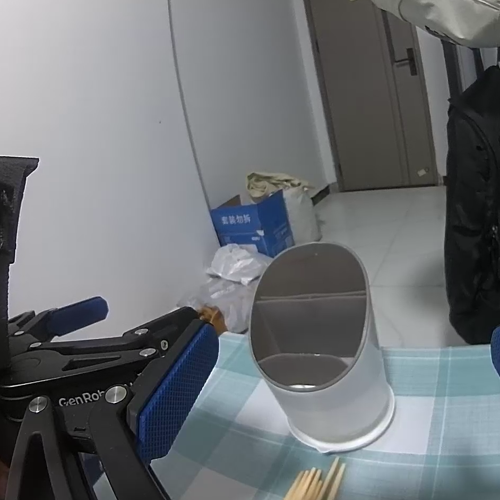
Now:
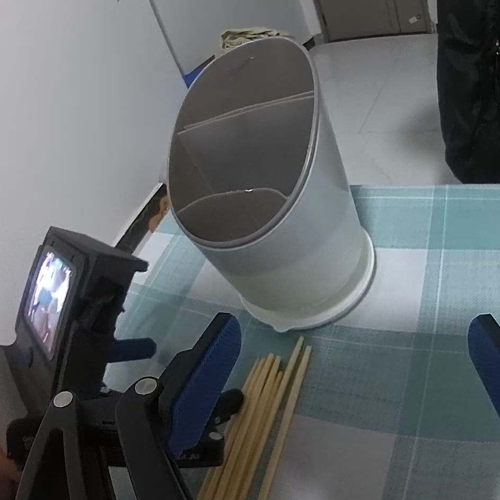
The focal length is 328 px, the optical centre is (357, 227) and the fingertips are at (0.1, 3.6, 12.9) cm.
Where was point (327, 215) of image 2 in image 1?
[369, 375]
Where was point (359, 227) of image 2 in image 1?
[385, 381]
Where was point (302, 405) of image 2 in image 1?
out of view
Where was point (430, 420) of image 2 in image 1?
out of view
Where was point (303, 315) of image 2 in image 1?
[341, 442]
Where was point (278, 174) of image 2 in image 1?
[334, 344]
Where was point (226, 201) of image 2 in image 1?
[298, 359]
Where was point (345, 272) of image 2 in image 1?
[374, 412]
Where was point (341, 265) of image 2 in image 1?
[373, 408]
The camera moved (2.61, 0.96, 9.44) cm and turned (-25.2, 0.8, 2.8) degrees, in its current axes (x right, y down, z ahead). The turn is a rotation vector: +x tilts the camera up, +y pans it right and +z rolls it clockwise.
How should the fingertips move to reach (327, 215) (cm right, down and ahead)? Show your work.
In image 1: (369, 375)
Lens distortion: large, but it mostly cancels out here
Corrected for the turn = (369, 375) rotated by (25.2, -0.8, -2.8) degrees = (367, 221)
Parallax in x = 367 − 327 = 40 px
Pixels from centre = 367 − 357 = 10 px
Depth = (focal length × move right − pixels from centre × move ahead) / parallax = (328 × 2.61 − 10 × 9.44) / 40 = (856.08 − 94.4) / 40 = 761.68 / 40 = 19.0 cm
Right of the camera = (x − centre x) × depth / focal length = (327 − 357) × 19.0 / 328 = -1.7 cm
Down from the camera = (y − centre y) × depth / focal length = (215 − 227) × 19.0 / 328 = -0.7 cm
From the fingertips = (right, down, depth) − fingertips = (-1.7, -0.7, 19.0) − (0.1, 3.6, 12.9) = (-1.8, -4.3, 6.1) cm
If I closed now, would that point be between the fingertips? no
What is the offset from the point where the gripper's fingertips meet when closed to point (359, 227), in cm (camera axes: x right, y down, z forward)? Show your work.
In image 1: (385, 381)
Lens distortion: too large to triangulate
Estimated depth ≈ 23.6 cm
Right of the camera = (x − centre x) × depth / focal length = (359 − 357) × 23.6 / 328 = 0.1 cm
Down from the camera = (y − centre y) × depth / focal length = (227 − 227) × 23.6 / 328 = 0.0 cm
From the fingertips = (right, down, depth) − fingertips = (0.1, 0.0, 23.6) − (0.1, 3.6, 12.9) = (0.0, -3.6, 10.7) cm
If I closed now, would that point be between the fingertips? no
